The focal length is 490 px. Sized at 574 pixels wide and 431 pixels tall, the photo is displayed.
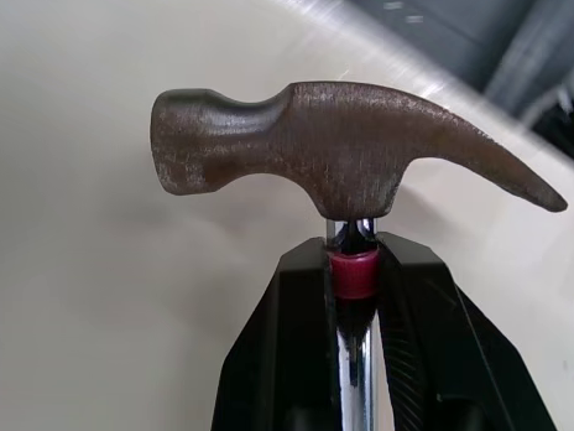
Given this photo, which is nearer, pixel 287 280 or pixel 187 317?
pixel 287 280

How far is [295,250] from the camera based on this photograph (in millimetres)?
92

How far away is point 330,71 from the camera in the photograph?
118 mm

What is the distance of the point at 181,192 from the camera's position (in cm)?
9.4

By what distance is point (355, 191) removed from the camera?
0.089 m

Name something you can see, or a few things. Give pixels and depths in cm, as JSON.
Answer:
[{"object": "hammer", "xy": [343, 159], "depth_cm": 8.7}]

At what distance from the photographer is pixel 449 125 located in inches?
3.26

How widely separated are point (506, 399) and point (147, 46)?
0.333 feet

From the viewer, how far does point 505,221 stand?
127 millimetres

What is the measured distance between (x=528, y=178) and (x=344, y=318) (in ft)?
0.139

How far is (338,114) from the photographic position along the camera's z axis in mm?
84

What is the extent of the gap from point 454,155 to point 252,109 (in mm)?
37

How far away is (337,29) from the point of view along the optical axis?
0.385 ft

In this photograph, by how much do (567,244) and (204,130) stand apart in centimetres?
10.3

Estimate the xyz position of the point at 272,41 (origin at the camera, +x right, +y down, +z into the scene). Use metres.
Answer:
(-0.003, -0.042, 0.115)

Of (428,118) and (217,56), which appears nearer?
(428,118)

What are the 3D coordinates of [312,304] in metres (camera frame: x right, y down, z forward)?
(0.004, 0.013, 0.074)
